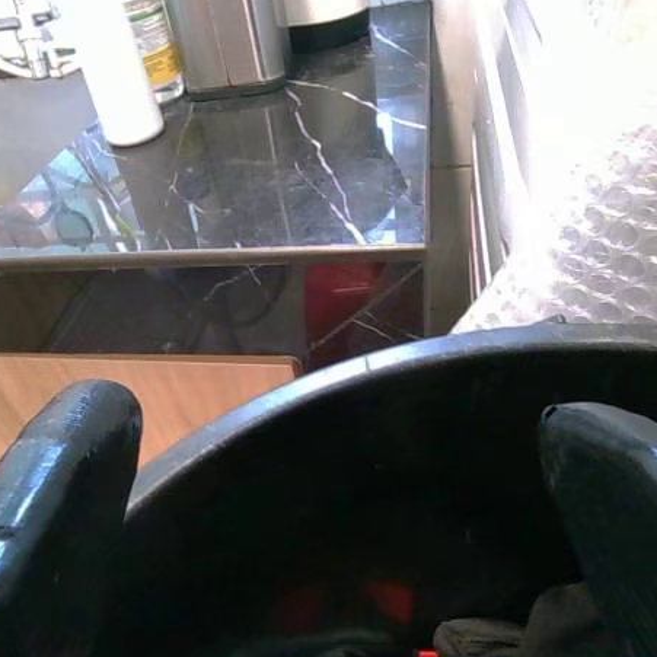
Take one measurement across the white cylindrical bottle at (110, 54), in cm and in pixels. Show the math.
Physical size: about 5.5 cm
Edge pixels: (79, 64), (138, 46)
Size in pixels = sqrt((138 - 79)^2 + (64 - 46)^2) = 62 px
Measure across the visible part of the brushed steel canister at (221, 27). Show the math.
Physical size: about 10.0 cm
Edge pixels: (175, 39), (273, 14)
Size in pixels = sqrt((273 - 175)^2 + (39 - 14)^2) = 101 px
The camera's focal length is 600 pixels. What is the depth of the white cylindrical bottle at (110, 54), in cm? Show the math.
Distance = focal length * physical size / size in pixels = 600 * 5.5 / 62 = 53.2 cm
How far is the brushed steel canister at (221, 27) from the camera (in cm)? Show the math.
Distance = focal length * physical size / size in pixels = 600 * 10.0 / 101 = 59.4 cm
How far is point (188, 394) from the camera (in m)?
0.48
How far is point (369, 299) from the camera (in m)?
0.39
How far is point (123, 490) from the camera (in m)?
0.09
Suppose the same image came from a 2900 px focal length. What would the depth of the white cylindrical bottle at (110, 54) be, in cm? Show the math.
Distance = focal length * physical size / size in pixels = 2900 * 5.5 / 62 = 257.3 cm
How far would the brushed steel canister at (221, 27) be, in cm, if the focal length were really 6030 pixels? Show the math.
Distance = focal length * physical size / size in pixels = 6030 * 10.0 / 101 = 597.0 cm
